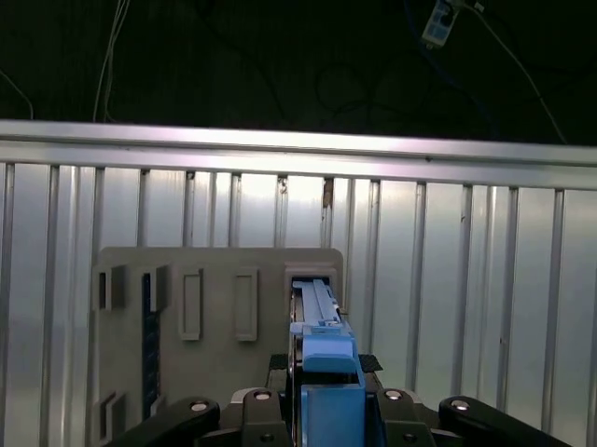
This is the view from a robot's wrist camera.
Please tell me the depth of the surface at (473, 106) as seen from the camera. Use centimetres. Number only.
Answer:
114.2
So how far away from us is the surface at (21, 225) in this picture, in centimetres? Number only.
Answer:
32.2
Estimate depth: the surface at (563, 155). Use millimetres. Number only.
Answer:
312
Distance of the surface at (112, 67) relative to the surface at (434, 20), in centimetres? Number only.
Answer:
102.0
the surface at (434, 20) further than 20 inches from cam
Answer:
yes
